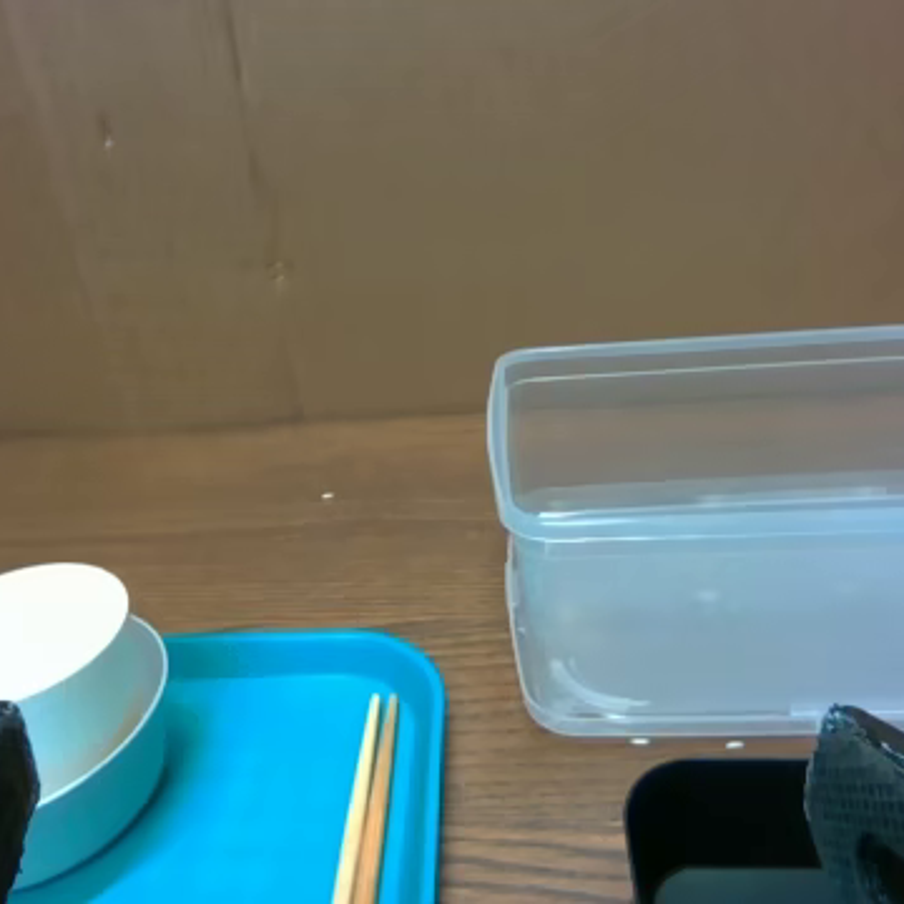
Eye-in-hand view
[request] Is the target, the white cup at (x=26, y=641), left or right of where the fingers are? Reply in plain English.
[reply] To center on the white cup at (x=26, y=641), the arm must translate left.
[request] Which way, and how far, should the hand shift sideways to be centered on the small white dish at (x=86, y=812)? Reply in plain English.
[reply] The side offset from the fingertips to the small white dish at (x=86, y=812) works out to 116 millimetres left.
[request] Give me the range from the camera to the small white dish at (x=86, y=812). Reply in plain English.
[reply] The small white dish at (x=86, y=812) lies at roughly 283 millimetres from the camera.
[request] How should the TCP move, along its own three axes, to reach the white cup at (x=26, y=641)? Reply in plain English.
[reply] The TCP reaches the white cup at (x=26, y=641) after a tool-frame translation of 139 millimetres left, 110 millimetres down and 160 millimetres forward.
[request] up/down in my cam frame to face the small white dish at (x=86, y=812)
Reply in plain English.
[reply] Pointing the TCP at the small white dish at (x=86, y=812) means moving it in the image down.
